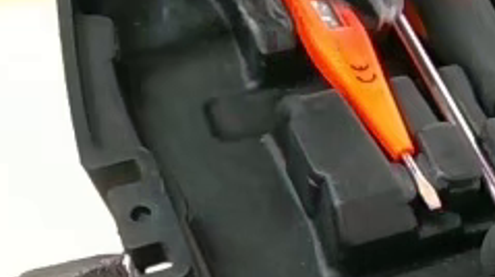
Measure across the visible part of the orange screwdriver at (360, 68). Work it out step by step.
True span ≈ 1.6 cm
Endpoints: (329, 84), (377, 60)
Span in the image = sqrt((377 - 329)^2 + (84 - 60)^2) = 54 px
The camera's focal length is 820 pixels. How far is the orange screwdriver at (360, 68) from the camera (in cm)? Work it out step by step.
Distance = focal length * true span / span in the image = 820 * 1.6 / 54 = 24.3 cm
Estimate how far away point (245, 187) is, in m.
0.232
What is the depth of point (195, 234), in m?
0.221
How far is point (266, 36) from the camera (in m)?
0.249
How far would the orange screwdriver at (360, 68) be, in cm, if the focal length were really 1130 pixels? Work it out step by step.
Distance = focal length * true span / span in the image = 1130 * 1.6 / 54 = 33.5 cm
